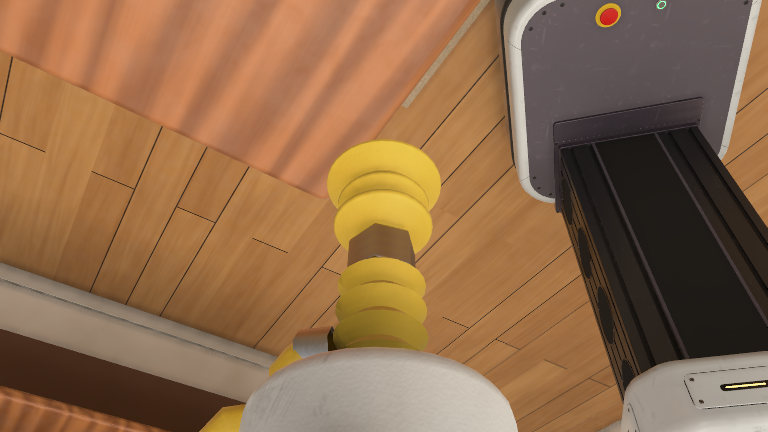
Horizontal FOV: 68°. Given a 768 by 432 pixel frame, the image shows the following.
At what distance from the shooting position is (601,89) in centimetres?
120.9

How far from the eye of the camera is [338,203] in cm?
11.8

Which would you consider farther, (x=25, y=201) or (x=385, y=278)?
(x=25, y=201)

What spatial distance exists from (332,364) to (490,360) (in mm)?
2403

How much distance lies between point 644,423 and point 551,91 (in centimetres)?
77.6

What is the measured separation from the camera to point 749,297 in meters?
0.920

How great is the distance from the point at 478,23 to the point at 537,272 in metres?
0.952

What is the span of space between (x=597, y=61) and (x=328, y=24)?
0.817 m

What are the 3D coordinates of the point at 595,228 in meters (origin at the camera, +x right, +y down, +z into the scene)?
(0.409, 0.024, 1.099)

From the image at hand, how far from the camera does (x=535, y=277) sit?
2001mm

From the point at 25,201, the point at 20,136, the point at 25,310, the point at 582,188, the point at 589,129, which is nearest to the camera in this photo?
the point at 582,188

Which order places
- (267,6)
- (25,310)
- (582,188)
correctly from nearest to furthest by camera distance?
(267,6) → (582,188) → (25,310)

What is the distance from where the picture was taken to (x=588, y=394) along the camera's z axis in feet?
8.308

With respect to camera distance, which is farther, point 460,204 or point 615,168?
point 460,204

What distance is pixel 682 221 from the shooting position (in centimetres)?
106.3

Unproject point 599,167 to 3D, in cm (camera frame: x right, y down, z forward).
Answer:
(46.6, -10.5, 122.7)

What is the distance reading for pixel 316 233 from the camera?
186.6 centimetres

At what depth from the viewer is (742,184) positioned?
170.4 cm

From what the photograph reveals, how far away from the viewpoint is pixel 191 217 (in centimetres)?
182.4

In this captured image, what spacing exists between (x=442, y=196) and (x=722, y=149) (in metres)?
0.750

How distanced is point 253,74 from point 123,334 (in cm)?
181.3

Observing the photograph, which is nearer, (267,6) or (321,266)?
(267,6)

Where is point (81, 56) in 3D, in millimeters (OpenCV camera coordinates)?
(-294, -155, 552)
